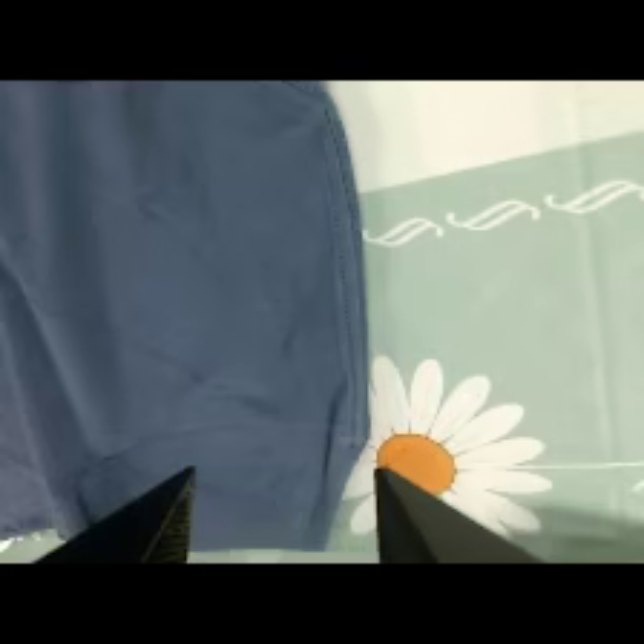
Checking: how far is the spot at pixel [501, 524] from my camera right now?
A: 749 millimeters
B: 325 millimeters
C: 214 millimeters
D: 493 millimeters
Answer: B
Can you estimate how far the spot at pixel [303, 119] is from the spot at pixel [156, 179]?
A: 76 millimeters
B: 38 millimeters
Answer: A
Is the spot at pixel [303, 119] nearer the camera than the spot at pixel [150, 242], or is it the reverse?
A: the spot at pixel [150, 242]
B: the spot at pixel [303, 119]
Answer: B
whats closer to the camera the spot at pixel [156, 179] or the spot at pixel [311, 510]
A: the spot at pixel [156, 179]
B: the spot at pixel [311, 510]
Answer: A
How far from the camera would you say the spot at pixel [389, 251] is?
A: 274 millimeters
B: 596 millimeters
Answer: A
